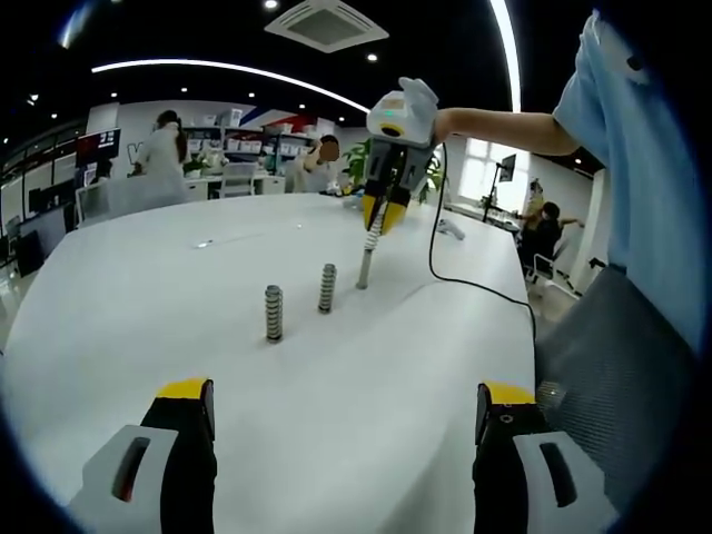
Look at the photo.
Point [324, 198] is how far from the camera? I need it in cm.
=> 121.1cm
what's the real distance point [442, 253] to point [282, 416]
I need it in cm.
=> 55.7cm
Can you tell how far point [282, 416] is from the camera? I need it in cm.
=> 14.4cm
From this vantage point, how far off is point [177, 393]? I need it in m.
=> 0.071m
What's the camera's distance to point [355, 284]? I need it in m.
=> 0.353m
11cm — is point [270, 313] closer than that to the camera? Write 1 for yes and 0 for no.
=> 0
